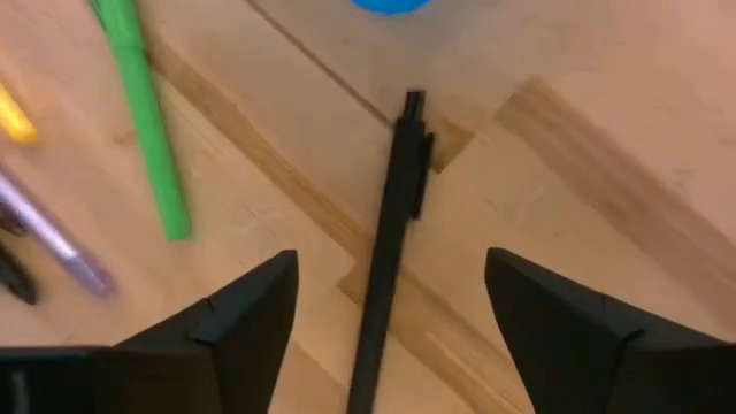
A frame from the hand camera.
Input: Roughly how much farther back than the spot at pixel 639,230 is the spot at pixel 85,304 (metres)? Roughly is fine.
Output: Roughly 0.05m farther from the camera.
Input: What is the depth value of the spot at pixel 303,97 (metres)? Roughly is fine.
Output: Roughly 0.13m.
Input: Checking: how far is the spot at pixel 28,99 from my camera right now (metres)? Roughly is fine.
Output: Somewhere near 0.16m.
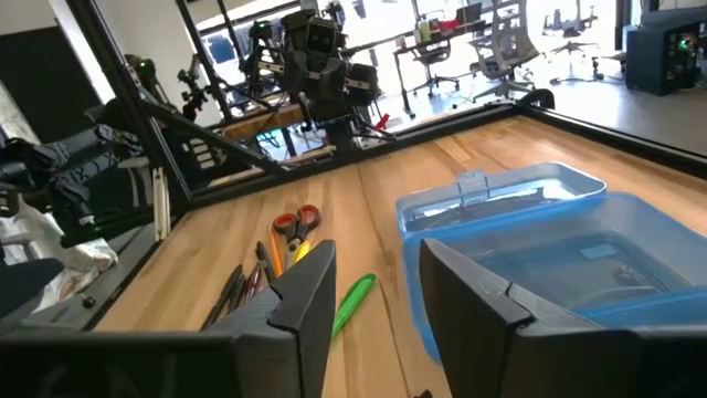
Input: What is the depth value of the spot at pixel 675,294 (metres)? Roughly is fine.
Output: Roughly 0.23m.
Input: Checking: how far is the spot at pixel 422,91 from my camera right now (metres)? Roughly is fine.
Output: Somewhere near 3.63m.
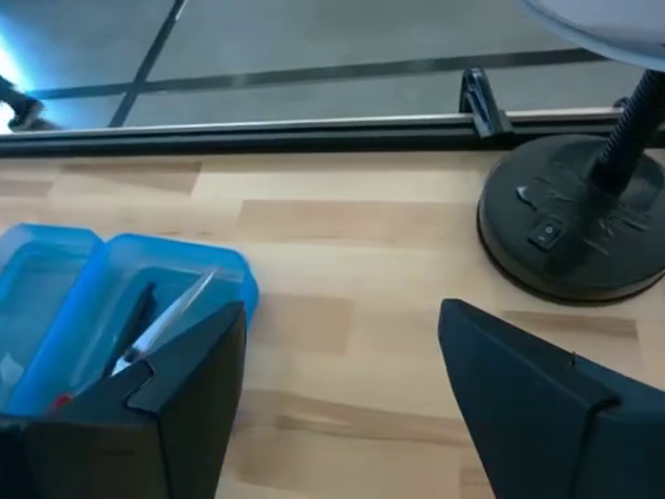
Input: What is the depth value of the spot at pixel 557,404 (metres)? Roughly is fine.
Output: Roughly 0.07m.
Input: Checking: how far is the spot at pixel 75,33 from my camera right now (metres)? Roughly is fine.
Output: Somewhere near 2.45m.
